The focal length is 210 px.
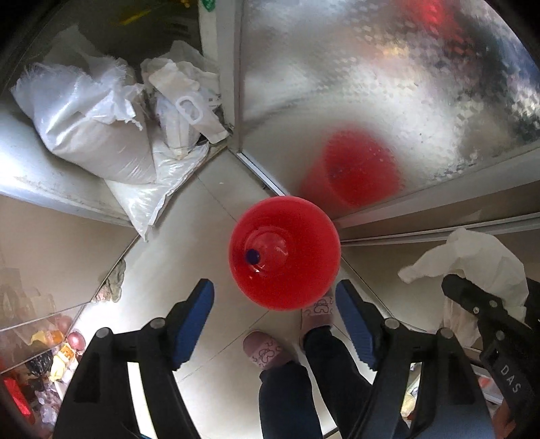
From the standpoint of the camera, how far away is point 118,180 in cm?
37.3

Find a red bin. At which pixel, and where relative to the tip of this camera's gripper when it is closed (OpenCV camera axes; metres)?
(285, 253), offset (0.036, 0.043, 0.453)

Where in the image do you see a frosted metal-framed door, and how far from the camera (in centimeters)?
(388, 84), 12.7 centimeters

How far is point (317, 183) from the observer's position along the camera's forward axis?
1.248 ft

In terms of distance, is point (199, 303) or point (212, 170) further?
point (212, 170)

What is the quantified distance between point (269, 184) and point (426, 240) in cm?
41.8

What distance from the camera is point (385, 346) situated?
0.061 metres

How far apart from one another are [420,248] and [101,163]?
576 mm

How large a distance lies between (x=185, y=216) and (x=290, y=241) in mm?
326

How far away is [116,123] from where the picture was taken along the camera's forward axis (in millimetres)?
237

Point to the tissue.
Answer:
(473, 267)

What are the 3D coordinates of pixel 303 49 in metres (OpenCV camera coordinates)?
(0.032, -0.186, 0.156)

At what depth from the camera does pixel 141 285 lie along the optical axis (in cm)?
55.2

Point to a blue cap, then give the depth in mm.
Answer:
(251,257), 559 mm

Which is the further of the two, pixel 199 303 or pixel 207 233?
pixel 207 233

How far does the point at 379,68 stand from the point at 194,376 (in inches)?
33.83

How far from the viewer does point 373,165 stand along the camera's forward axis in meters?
0.228

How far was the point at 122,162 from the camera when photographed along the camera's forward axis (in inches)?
12.94

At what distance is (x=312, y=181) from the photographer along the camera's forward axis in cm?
38.8

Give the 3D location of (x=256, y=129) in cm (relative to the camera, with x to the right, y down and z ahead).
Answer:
(-3.4, -19.8, 38.9)

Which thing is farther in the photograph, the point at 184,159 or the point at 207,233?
the point at 207,233
